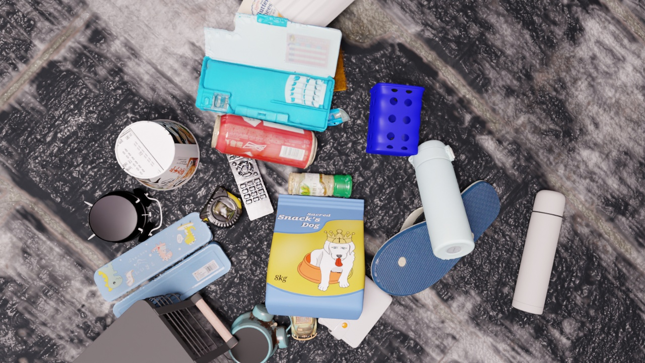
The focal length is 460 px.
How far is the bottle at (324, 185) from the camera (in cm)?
81.3
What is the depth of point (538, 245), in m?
0.827
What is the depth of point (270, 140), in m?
0.743
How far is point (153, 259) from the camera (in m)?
0.771
